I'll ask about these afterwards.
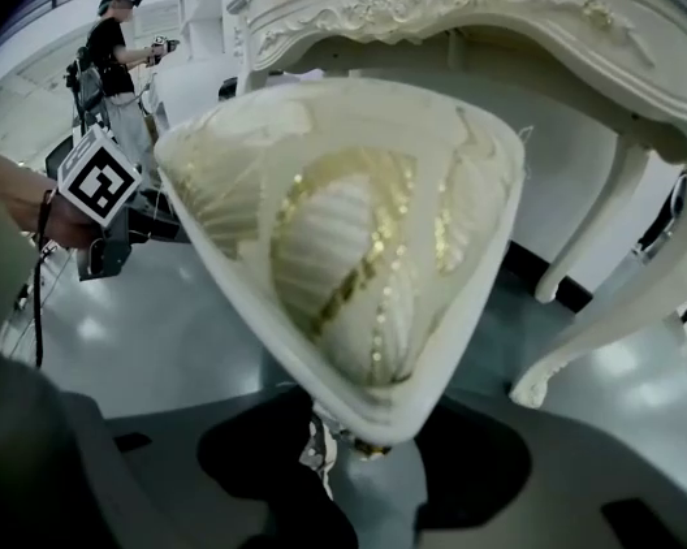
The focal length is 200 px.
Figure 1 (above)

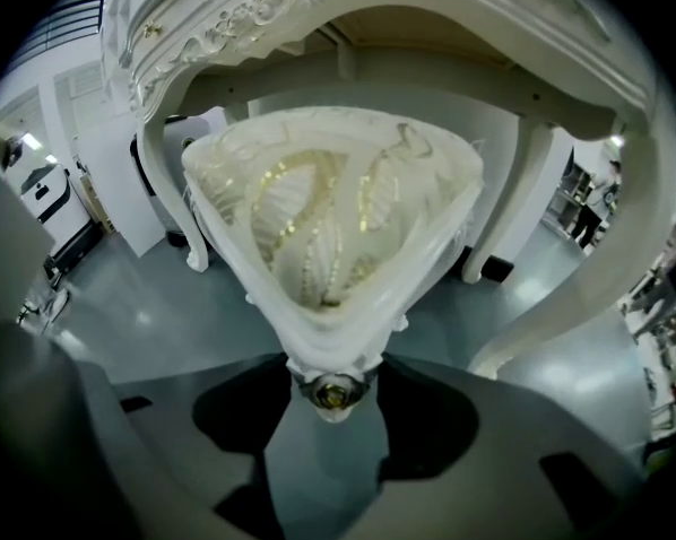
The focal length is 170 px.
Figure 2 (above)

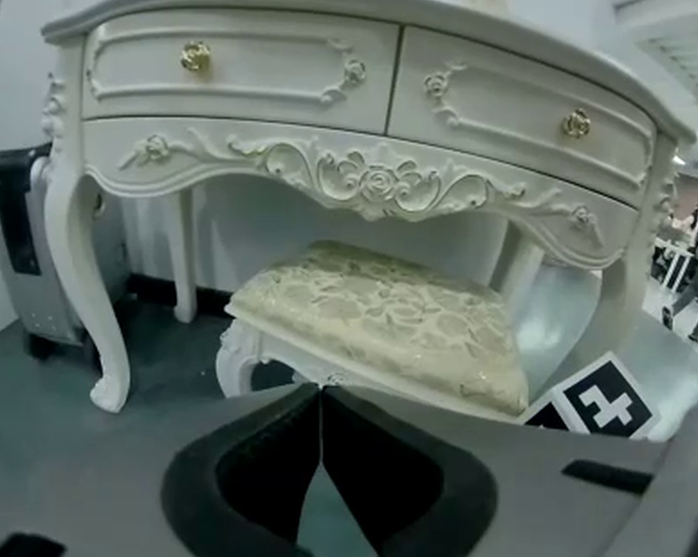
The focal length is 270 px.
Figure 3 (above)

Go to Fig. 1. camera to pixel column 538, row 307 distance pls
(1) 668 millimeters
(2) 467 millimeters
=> (2)
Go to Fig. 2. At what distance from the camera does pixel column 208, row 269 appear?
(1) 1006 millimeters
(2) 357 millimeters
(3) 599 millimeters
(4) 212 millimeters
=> (3)
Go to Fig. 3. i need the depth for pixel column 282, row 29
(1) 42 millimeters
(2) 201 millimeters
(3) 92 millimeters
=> (2)
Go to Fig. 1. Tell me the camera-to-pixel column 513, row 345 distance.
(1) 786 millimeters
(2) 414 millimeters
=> (2)
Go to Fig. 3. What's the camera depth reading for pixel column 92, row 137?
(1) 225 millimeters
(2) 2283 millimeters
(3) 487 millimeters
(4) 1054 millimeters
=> (1)
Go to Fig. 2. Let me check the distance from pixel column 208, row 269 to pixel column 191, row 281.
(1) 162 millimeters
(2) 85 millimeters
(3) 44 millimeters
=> (2)
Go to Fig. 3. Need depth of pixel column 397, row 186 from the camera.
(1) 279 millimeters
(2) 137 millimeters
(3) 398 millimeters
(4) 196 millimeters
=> (1)
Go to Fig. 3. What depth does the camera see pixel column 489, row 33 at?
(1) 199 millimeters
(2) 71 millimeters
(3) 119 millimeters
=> (1)
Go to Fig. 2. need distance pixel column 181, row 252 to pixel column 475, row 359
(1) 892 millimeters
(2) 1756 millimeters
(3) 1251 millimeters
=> (3)
